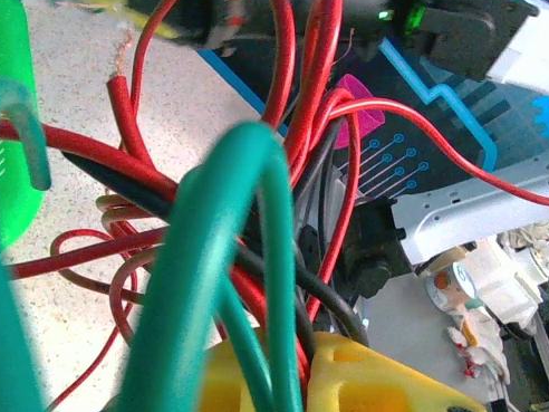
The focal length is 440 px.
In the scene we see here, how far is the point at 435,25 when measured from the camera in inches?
10.70

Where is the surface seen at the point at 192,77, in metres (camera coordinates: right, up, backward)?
(-0.117, 0.184, -0.623)

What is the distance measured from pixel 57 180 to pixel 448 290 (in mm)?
685

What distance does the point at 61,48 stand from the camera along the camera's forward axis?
1.528 ft

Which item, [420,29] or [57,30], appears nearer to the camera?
[420,29]

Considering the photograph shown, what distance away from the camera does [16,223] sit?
0.774 feet

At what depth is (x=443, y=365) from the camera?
0.716 m

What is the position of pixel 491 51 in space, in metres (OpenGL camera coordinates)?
(0.147, 0.104, -0.286)

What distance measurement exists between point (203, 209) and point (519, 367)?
3.977 metres

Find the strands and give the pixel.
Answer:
(266, 212)

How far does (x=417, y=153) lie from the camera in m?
0.767

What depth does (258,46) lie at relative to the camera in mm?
709

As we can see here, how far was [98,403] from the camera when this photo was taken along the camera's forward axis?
0.312 meters

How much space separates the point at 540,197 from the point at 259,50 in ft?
1.605

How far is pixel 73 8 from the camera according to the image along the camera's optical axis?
20.22 inches

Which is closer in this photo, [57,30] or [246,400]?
[246,400]

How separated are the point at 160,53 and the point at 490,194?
1.495 ft
